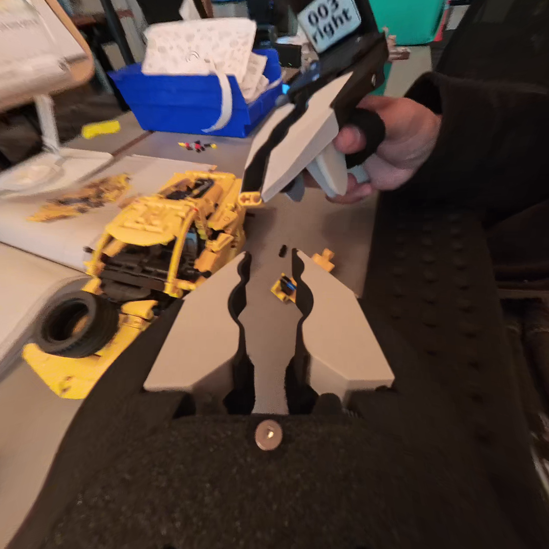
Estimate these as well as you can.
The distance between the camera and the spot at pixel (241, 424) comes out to 5.1 cm.
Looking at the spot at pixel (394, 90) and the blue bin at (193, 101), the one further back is the spot at pixel (394, 90).
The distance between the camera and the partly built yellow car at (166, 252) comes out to 21.6 cm.
